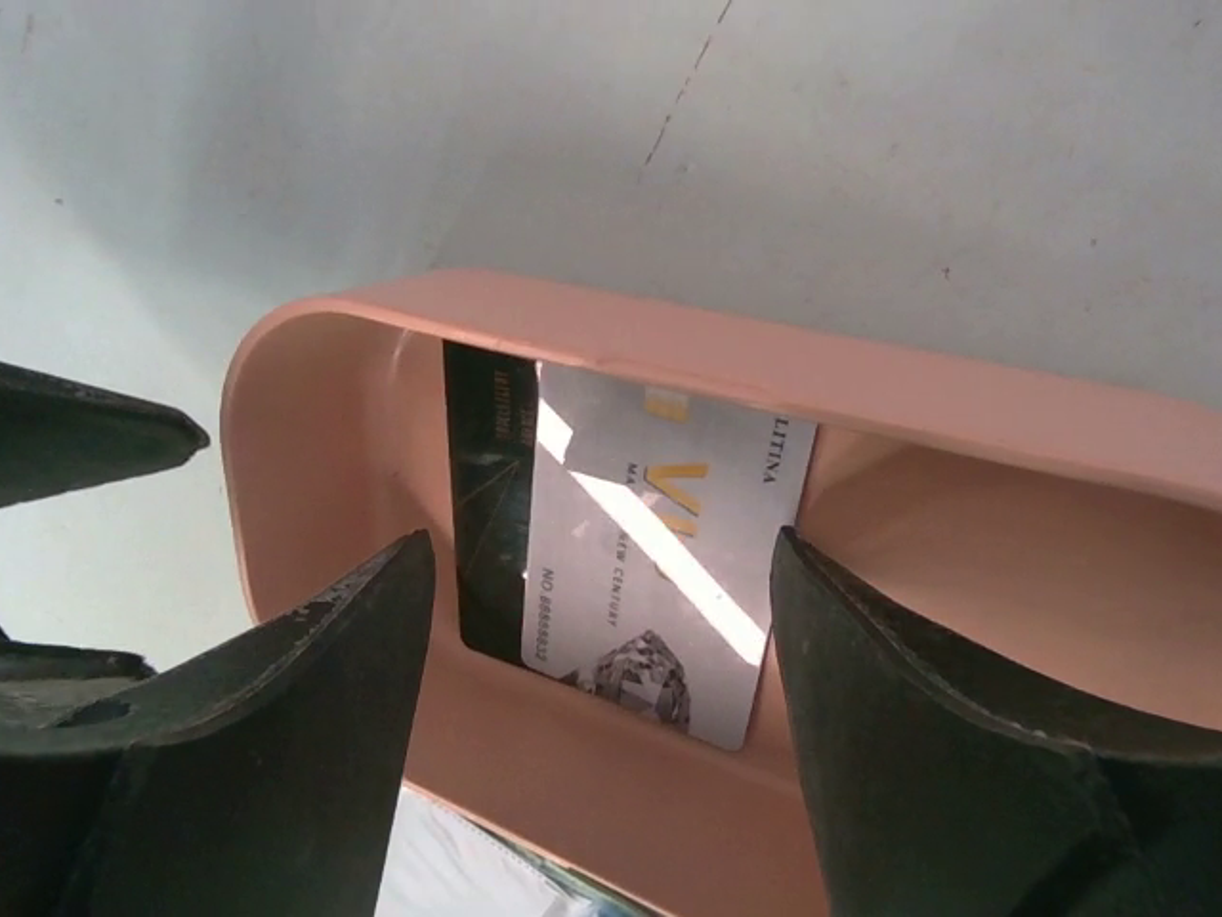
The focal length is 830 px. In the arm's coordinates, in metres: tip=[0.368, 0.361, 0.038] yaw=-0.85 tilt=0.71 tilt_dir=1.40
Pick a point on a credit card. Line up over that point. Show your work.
Credit card: pixel (652, 554)
Where the gripper would land: (644, 514)
Offset right in the picture ~ 0.001 m
Offset up in the picture ~ -0.009 m
Picture right, in the arm's axes = (cos(yaw), sin(yaw)) = (cos(-0.85), sin(-0.85)) = (0.660, -0.751)
Picture up, in the arm's axes = (-sin(yaw), cos(yaw)) = (0.751, 0.660)
Move = offset right * picture right + offset up * picture up = 0.001 * (0.660, -0.751) + (-0.009) * (0.751, 0.660) = (-0.006, -0.007) m
New position = tip + move = (0.368, 0.361) + (-0.006, -0.007) = (0.362, 0.354) m
Distance to move = sqrt((-0.006)**2 + (-0.007)**2) = 0.009 m
Lined up before moving (within 0.02 m)? 0.009 < 0.02, so yes
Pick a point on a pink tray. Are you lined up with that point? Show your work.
Pink tray: pixel (862, 383)
Where the gripper would land: (644, 514)
Offset right in the picture ~ 0.044 m
Offset up in the picture ~ 0.039 m
Picture right, in the arm's axes = (cos(yaw), sin(yaw)) = (cos(-0.85), sin(-0.85)) = (0.660, -0.751)
Picture up, in the arm's axes = (-sin(yaw), cos(yaw)) = (0.751, 0.660)
Move = offset right * picture right + offset up * picture up = 0.044 * (0.660, -0.751) + 0.039 * (0.751, 0.660) = (0.058, -0.007) m
New position = tip + move = (0.368, 0.361) + (0.058, -0.007) = (0.426, 0.354) m
Distance to move = sqrt(0.058**2 + (-0.007)**2) = 0.058 m
Lined up (within 0.02 m)? 0.058 >= 0.02, so no
